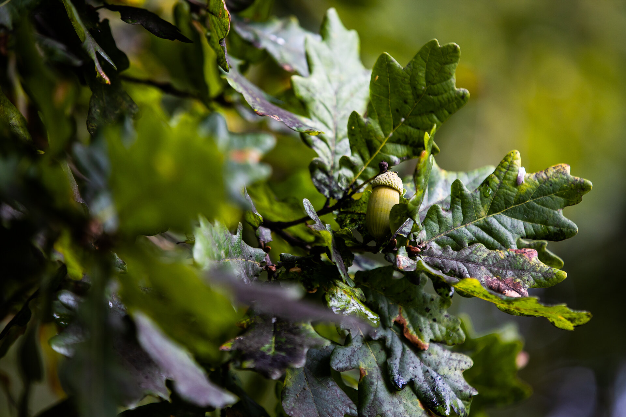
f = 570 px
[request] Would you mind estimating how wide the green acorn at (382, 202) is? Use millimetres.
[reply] I'd estimate 11 mm.
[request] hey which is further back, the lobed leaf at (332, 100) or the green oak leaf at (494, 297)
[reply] The lobed leaf is further away.
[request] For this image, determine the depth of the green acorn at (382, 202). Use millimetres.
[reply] Approximately 209 mm.
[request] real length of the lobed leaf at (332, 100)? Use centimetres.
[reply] It measures roughly 8.3 cm.
